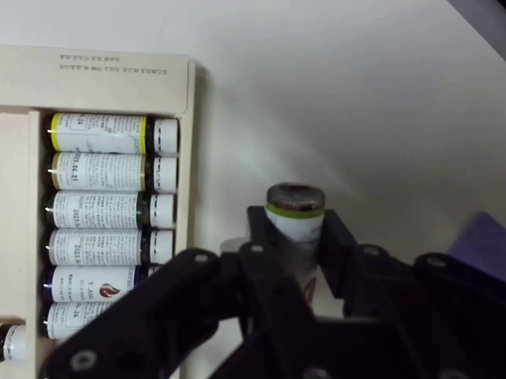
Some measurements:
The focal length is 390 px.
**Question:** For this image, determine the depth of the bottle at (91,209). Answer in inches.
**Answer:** 9.5 inches

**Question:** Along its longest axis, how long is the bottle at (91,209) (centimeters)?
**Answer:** 8.0 centimeters

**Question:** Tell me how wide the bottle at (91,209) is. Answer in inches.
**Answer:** 0.9 inches

